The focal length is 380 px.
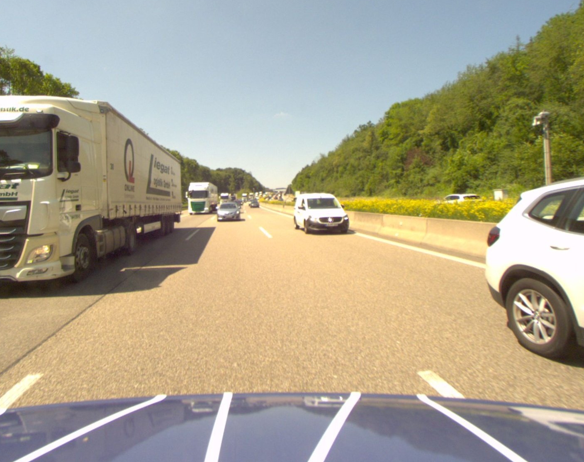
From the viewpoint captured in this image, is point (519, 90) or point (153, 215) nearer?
point (153, 215)

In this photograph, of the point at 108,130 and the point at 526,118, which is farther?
the point at 526,118

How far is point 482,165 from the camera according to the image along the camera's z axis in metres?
56.0

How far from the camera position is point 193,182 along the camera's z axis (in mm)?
46032

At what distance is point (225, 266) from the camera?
30.6ft

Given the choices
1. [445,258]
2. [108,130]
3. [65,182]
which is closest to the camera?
[445,258]

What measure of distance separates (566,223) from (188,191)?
4303 cm

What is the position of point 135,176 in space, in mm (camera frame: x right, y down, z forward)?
(-4942, -1685, 10975)

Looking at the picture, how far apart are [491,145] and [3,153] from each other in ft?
193

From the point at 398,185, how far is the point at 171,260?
72.1m

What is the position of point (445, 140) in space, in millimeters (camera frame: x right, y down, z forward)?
(30230, -18801, 83022)

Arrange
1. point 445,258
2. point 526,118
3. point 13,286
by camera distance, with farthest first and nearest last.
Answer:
point 526,118 → point 13,286 → point 445,258

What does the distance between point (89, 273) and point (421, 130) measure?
277 ft

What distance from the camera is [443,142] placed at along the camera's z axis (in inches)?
3289

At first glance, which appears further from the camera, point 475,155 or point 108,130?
point 475,155

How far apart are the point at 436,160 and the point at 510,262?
257ft

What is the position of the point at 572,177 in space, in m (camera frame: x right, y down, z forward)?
(26.37, -5.45, 41.74)

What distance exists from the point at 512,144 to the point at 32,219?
61.7 metres

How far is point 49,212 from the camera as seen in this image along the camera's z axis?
18.8 feet

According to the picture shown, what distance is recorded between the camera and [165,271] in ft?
29.2

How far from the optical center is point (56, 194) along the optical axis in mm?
5931

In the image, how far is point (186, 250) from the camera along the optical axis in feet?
40.9

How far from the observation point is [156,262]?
10081mm
